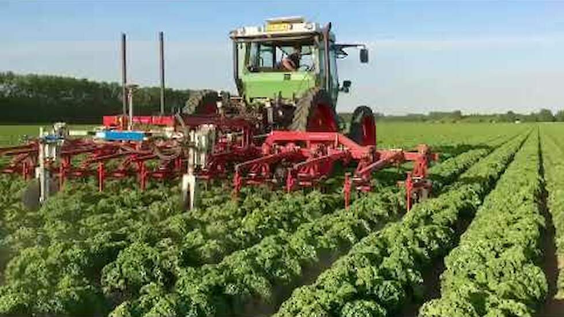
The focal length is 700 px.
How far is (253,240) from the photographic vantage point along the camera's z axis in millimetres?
8281

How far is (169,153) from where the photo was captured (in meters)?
11.0

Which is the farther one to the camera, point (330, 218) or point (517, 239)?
point (330, 218)

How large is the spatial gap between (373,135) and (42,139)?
27.1 ft

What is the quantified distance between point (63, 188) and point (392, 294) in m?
5.90

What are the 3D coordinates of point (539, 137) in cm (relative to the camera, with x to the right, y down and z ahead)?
(1845, -151, 5025)

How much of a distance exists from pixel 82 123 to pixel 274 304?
150 feet

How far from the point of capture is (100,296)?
613 cm

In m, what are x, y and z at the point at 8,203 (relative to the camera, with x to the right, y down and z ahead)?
(-3.95, 0.66, 10.15)

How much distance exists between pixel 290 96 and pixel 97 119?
40971 millimetres

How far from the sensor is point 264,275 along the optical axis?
21.9 ft

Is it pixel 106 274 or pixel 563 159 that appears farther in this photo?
pixel 563 159

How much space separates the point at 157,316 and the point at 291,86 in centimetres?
936

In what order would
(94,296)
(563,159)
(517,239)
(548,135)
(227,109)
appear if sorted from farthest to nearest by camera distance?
(548,135), (563,159), (227,109), (517,239), (94,296)

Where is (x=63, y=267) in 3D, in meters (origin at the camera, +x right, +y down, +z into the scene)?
(-2.09, 1.05, 6.71)

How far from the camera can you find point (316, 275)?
747 cm

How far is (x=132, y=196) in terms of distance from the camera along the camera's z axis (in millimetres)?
10461

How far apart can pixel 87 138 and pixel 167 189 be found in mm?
1584

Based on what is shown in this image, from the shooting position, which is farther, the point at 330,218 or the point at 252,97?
the point at 252,97

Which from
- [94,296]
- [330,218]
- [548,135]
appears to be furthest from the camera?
[548,135]

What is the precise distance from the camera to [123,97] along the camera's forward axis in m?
10.7

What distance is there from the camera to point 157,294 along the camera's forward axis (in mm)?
5801

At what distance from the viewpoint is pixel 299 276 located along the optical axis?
709 centimetres
